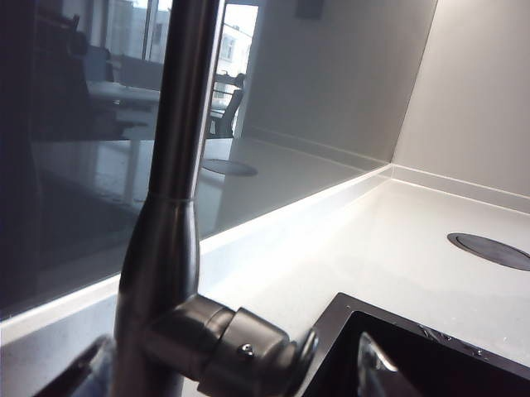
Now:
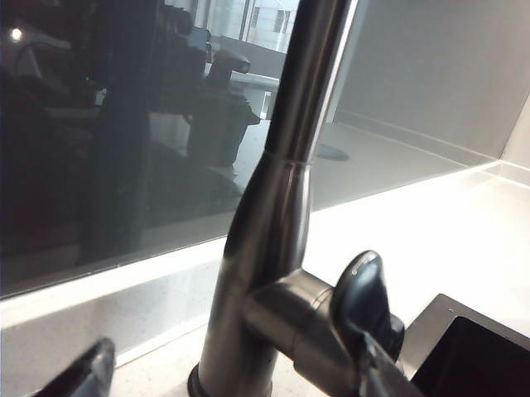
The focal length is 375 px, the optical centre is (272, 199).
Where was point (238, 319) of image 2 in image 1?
[139, 351]
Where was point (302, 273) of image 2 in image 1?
[197, 297]
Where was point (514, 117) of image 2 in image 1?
[399, 124]
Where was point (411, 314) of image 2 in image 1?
[315, 316]
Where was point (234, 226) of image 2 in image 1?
[126, 265]
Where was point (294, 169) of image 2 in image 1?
[179, 206]
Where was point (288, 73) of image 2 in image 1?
[163, 121]
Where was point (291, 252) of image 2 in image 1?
[184, 280]
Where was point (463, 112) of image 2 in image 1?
[352, 125]
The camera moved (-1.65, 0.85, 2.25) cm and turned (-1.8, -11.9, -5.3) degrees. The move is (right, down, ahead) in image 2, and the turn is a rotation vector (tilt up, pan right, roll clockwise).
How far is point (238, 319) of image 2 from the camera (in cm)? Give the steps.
Match in image 1: (139, 351)
Lens distortion: small
Corrected for the turn = (139, 351) rotated by (1.8, 11.9, 5.3) degrees = (211, 321)
Disparity in x = 211 - 238 = -27 px
Pixels from centre = 211 - 272 = -61 px
Depth = (focal length × move right - pixels from centre × move ahead) / disparity = (375 × (-1.65) - (-61) × 2.25) / (-27) = (-618.75 - (-137.25)) / (-27) = -481.5 / (-27) = 17.8 cm
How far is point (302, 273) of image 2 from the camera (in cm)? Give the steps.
Match in image 1: (197, 297)
Lens distortion: small
Corrected for the turn = (197, 297) rotated by (1.8, 11.9, 5.3) degrees = (268, 279)
Disparity in x = 268 - 302 = -34 px
Pixels from centre = 268 - 272 = -4 px
Depth = (focal length × move right - pixels from centre × move ahead) / disparity = (375 × (-1.65) - (-4) × 2.25) / (-34) = (-618.75 - (-9)) / (-34) = -609.75 / (-34) = 17.9 cm
